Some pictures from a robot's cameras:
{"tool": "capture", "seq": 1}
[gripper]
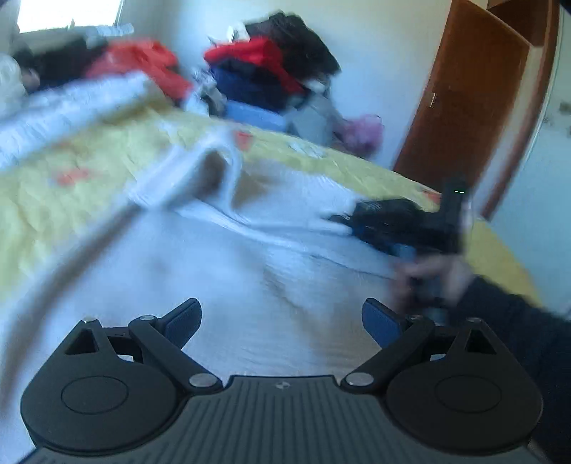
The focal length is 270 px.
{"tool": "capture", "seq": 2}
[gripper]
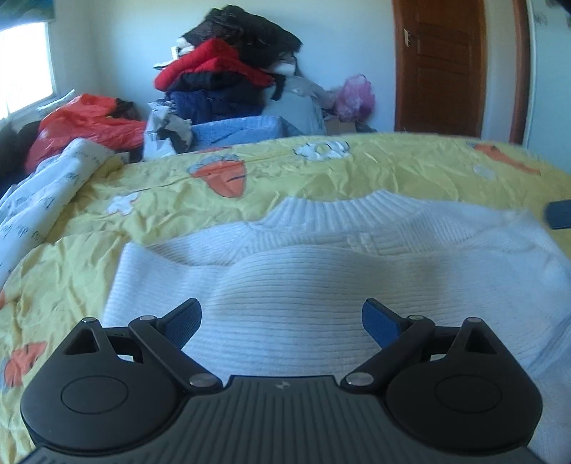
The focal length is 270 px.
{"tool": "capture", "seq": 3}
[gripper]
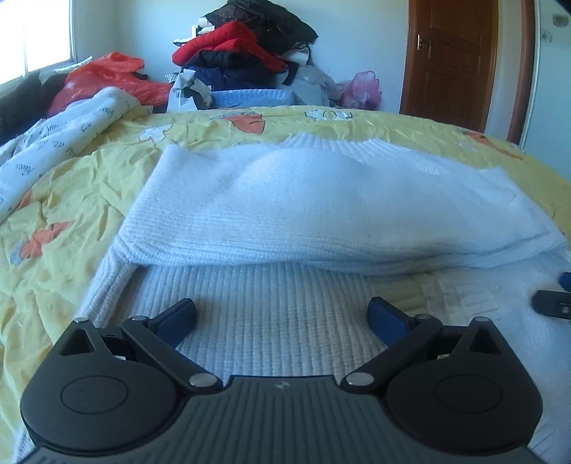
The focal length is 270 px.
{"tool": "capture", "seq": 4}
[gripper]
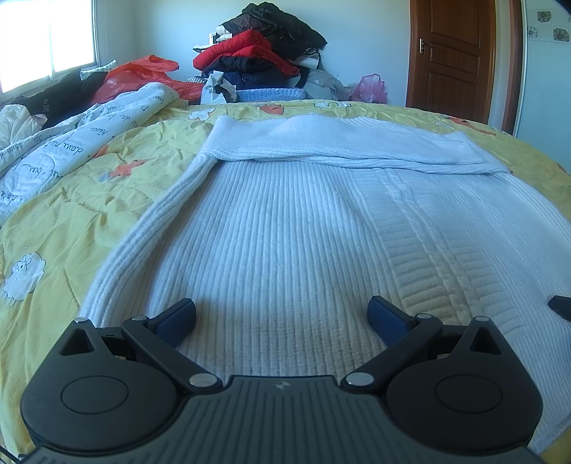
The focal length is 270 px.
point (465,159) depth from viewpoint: 0.30 m.
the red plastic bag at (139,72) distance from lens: 0.74 m.
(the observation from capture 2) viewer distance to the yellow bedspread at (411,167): 0.36 m.
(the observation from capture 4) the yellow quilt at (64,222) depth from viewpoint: 0.23 m.
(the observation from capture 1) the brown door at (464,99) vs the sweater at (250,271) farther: The brown door.
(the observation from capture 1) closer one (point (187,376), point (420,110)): Point (187,376).
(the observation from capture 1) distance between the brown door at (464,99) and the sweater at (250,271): 2.53 m.
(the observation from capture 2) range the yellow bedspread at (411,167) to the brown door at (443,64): 2.12 m.
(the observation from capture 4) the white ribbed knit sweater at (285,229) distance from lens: 0.20 m.
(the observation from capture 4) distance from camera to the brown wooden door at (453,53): 1.61 m.
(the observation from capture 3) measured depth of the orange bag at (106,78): 0.58 m.
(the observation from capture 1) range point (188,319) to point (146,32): 2.94 m.
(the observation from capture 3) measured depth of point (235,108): 0.55 m.
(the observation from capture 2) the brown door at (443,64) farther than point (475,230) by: 1.35 m.
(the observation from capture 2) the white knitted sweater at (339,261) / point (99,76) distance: 2.88 m.
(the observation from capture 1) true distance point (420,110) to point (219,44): 1.71 m.
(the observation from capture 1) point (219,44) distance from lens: 1.47 m.
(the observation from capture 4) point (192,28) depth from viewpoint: 1.84 m.
